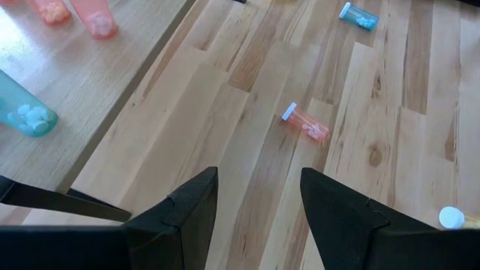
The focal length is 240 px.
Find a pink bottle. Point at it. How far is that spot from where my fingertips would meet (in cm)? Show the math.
Where the fingertips would meet: at (264, 179), depth ≈ 11.0 cm
Pink bottle: at (294, 116), depth ≈ 33.7 cm
Forward = object depth - fingertip depth = 33.7 - 11.0 = 22.7 cm
Right of the fingertips ≈ 6.3 cm
Down from the fingertips ≈ -4.7 cm
Straight-line distance = sqrt(forward^2 + right^2 + down^2) = sqrt(22.7^2 + 6.3^2 + (-4.7)^2) = 24.0 cm
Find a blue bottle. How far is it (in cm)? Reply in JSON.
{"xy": [25, 113], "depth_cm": 15.3}
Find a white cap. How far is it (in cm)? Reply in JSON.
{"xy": [451, 217], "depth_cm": 29.3}
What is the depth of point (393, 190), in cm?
31.5
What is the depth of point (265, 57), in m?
0.387
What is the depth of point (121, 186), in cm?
28.9
